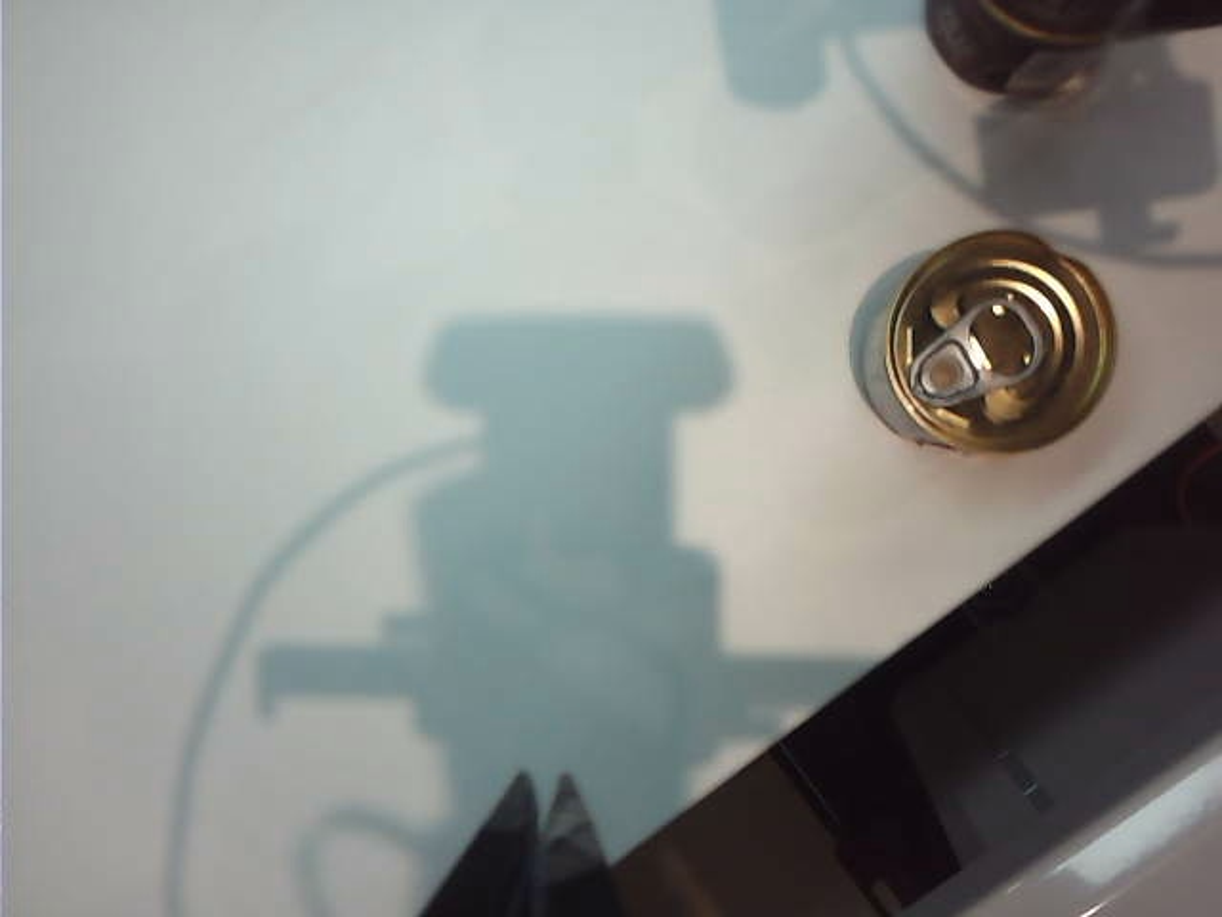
| the gold-lidded can @ column 990, row 352 width (real) | 66 mm |
| sensor-to-gold-lidded can @ column 990, row 352 distance | 215 mm |
